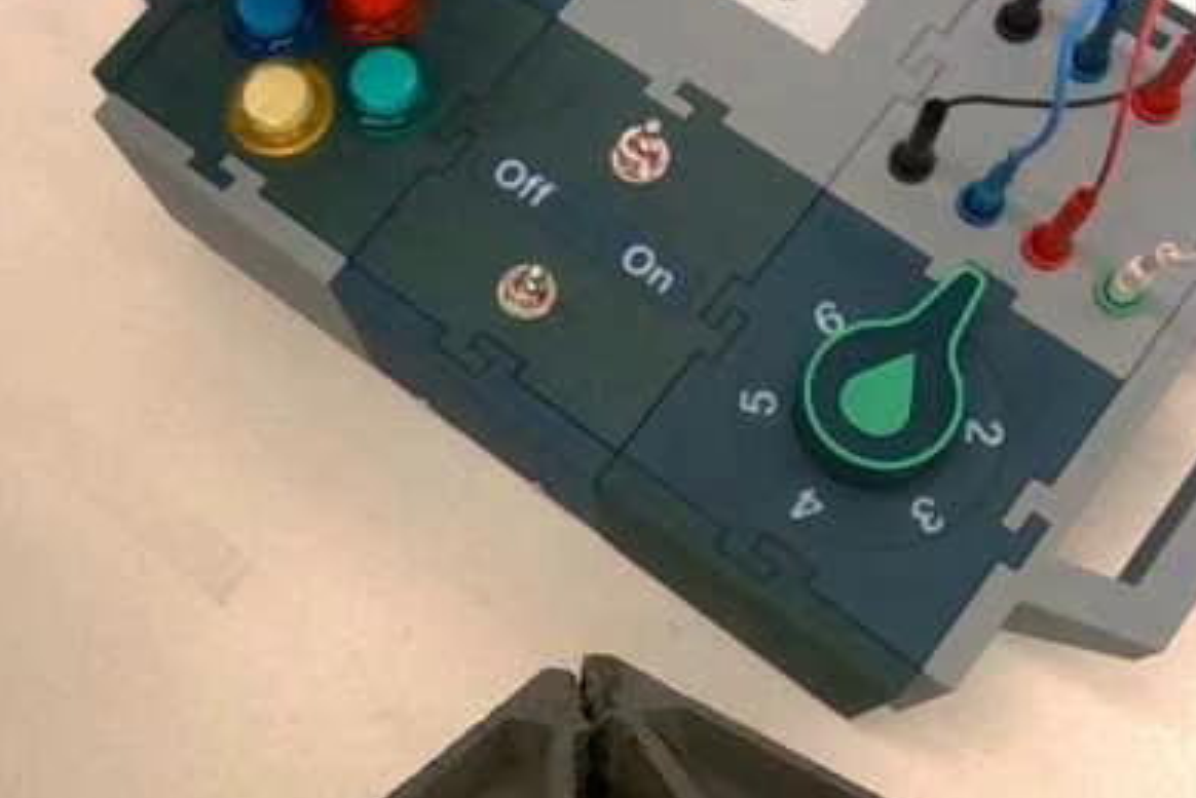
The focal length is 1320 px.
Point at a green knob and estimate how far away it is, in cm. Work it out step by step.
Pixel: (883, 392)
Endpoints: (812, 355), (964, 383)
Apparent span = √((964 − 812)² + (383 − 355)²) = 155 px
Real span ≈ 4.0 cm
Depth = focal length × real span ÷ apparent span = 1320 × 4.0 ÷ 155 = 34.1 cm
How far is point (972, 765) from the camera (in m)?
0.42
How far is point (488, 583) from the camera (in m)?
0.45
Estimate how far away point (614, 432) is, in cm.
37.0
